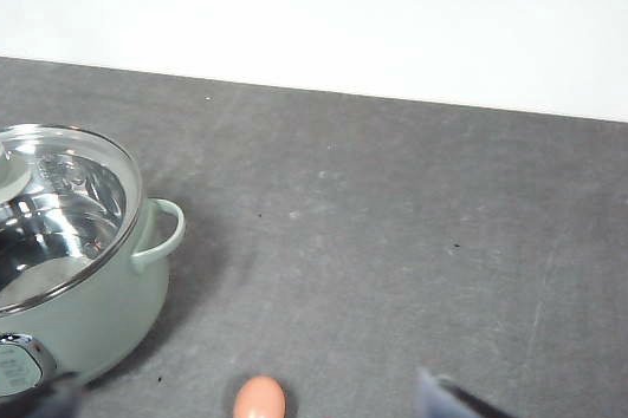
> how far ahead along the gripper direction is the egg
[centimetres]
Approximately 25.3 cm.
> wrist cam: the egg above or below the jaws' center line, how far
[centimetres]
Down by 17.5 cm.
